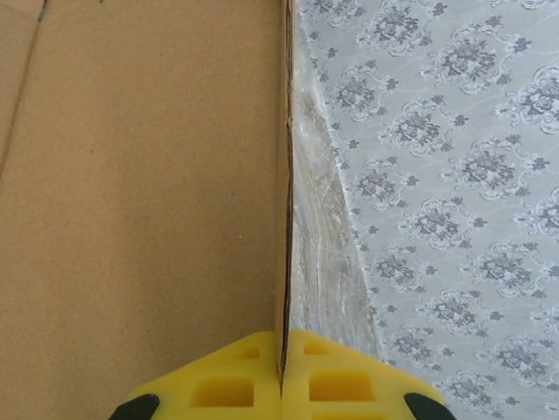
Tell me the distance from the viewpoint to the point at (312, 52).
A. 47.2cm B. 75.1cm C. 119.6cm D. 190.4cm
A. 47.2cm

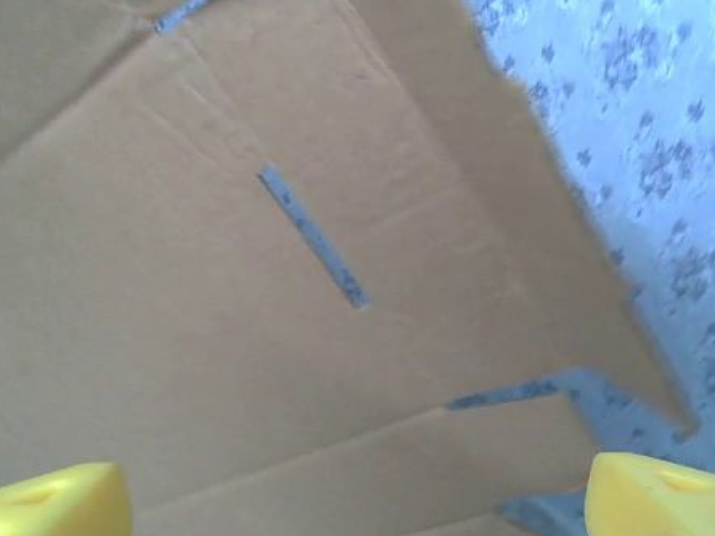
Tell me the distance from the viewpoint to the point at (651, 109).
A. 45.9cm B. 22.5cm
A. 45.9cm

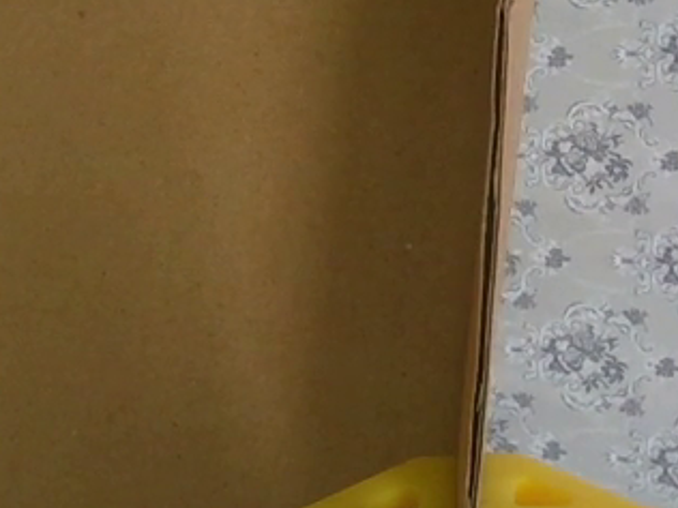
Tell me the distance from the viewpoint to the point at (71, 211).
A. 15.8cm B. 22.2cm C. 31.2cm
A. 15.8cm

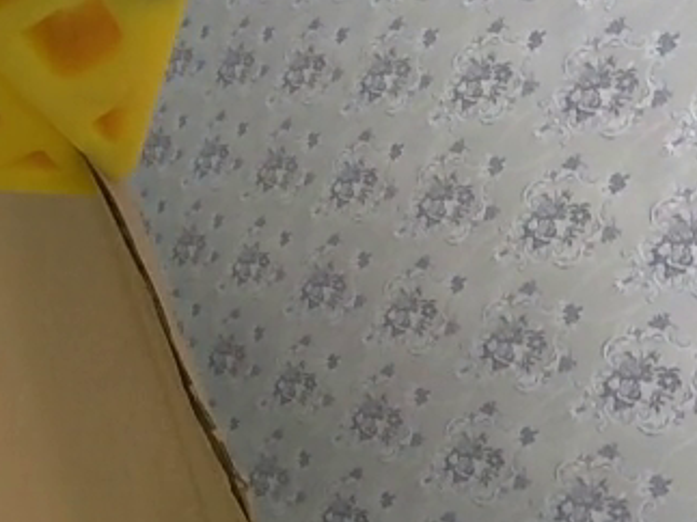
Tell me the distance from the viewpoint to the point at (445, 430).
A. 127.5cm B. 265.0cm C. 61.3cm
C. 61.3cm

